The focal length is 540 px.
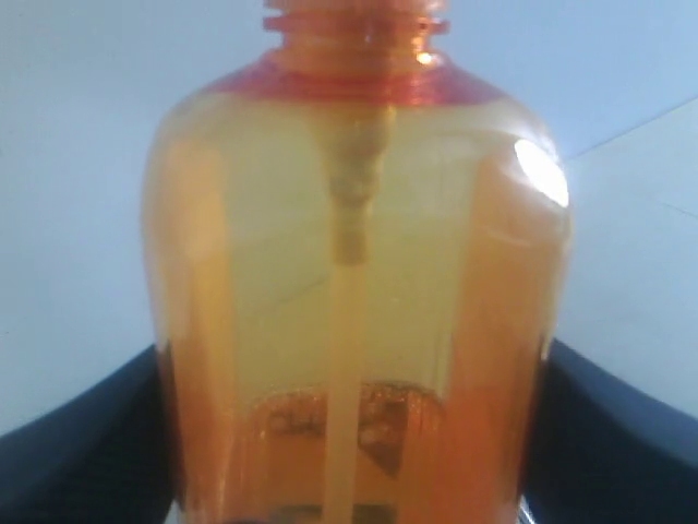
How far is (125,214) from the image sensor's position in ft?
1.516

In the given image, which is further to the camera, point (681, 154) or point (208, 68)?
point (681, 154)

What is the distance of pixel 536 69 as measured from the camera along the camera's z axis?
0.716 metres

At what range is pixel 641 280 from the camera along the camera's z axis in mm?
631

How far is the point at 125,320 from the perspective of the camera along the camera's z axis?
20.12 inches

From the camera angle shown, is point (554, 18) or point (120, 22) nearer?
point (120, 22)

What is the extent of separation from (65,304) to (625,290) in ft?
1.897

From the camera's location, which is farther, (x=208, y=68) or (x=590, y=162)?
(x=590, y=162)

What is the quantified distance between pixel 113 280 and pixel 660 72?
3.005 feet

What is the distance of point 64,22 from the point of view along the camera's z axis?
14.63 inches

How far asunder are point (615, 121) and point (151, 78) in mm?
775

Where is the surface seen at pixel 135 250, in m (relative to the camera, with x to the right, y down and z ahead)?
(-0.189, 0.011, 0.484)

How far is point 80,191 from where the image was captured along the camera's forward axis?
0.430m

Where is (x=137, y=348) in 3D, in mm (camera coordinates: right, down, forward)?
(-207, 110, 535)

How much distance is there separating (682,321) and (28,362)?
2.100ft

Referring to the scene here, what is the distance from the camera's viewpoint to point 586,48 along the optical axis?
2.490 ft

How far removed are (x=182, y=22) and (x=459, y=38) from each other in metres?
0.321

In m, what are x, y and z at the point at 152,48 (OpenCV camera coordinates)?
(-0.149, -0.144, 0.413)

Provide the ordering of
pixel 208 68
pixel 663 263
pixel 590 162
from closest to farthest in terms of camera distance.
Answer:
pixel 208 68 → pixel 663 263 → pixel 590 162

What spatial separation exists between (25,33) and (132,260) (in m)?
0.201

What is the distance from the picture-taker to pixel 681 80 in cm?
97.9

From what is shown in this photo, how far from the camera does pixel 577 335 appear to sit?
22.10 inches

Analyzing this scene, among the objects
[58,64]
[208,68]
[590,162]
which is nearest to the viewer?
[58,64]
